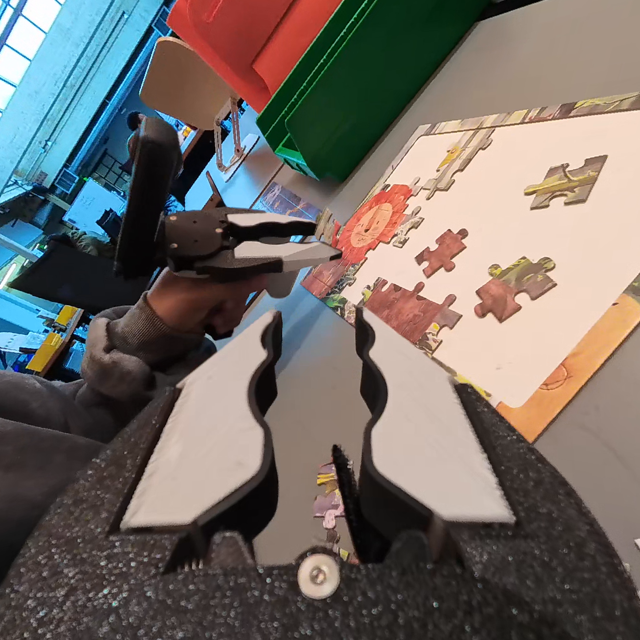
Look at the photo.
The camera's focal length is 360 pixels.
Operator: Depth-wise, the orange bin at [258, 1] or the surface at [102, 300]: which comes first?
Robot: The orange bin at [258, 1]
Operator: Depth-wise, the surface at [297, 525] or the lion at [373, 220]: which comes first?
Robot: The surface at [297, 525]
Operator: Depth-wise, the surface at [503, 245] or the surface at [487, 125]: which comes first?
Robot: The surface at [503, 245]
